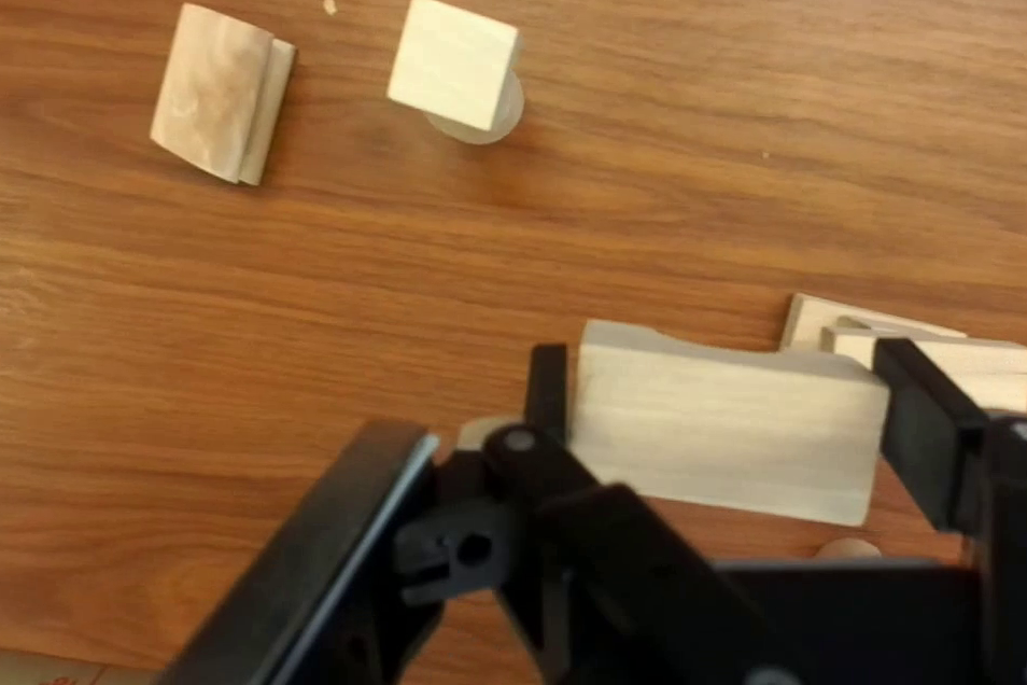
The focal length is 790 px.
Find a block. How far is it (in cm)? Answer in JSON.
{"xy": [725, 421], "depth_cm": 15.6}
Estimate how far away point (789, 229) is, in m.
0.301
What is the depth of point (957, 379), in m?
0.237
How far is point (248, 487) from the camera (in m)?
0.314
